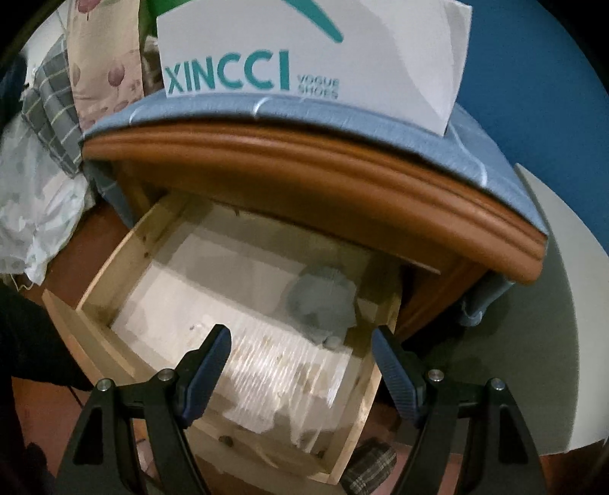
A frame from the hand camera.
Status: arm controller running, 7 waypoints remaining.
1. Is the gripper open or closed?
Open
2. Depth reading at pixel (170, 177) in mm? Return JSON.
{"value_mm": 195}
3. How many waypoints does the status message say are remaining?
7 waypoints
4. So how far is the pale wooden drawer located at (102, 281) from pixel (284, 272) in mm? Return JSON.
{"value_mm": 263}
5. distance from camera to the pale wooden drawer located at (102, 281) in mm? Return JSON.
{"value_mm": 234}
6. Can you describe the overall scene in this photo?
A piece of wooden furniture with a blue cloth on top has its pale wooden drawer pulled open, with a crumpled grey item inside. A white box with teal lettering sits on the cloth, and a blue wall is visible behind. Bags and fabric are piled at the left, and two dark gripper fingers reach in from the bottom.
